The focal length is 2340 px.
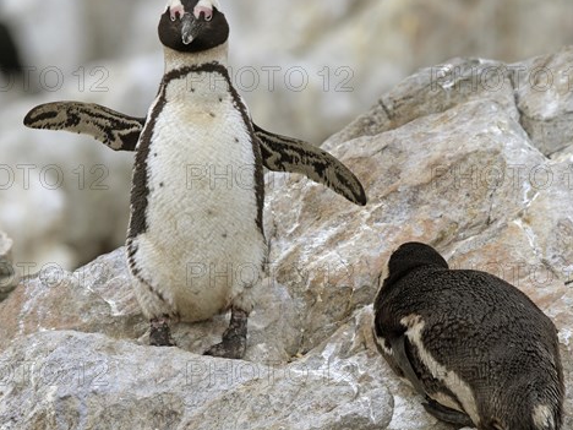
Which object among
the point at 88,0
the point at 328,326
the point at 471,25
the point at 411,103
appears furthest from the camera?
the point at 88,0

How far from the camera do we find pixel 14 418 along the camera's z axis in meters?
8.64

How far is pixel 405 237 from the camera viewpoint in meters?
11.1

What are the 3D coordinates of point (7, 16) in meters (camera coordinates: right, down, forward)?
(-3.92, -2.79, 32.90)

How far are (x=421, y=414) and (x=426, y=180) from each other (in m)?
2.97

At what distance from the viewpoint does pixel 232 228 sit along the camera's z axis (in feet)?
32.3

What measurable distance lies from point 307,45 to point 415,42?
62.0 inches

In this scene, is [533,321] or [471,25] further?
[471,25]

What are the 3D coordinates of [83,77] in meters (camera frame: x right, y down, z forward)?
(-2.55, -1.73, 29.46)

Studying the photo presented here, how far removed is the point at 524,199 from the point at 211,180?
1.94m

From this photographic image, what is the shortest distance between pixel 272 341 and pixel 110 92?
16.5 m

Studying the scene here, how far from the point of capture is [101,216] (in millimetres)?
26081

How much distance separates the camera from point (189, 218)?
9.75 m

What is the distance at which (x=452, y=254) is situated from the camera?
10838 millimetres

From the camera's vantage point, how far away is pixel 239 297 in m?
9.98

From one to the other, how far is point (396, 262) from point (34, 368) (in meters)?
1.82

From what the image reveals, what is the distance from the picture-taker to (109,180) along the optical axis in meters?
25.8

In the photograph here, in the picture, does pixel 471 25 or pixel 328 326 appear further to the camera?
pixel 471 25

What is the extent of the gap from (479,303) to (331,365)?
37.5 inches

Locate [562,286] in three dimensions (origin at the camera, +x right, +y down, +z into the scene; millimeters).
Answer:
(1195, 307, 10100)

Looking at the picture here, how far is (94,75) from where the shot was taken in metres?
28.6

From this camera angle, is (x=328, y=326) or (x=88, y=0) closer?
(x=328, y=326)

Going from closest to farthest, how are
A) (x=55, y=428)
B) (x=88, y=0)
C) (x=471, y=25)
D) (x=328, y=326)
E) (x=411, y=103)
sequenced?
(x=55, y=428) < (x=328, y=326) < (x=411, y=103) < (x=471, y=25) < (x=88, y=0)
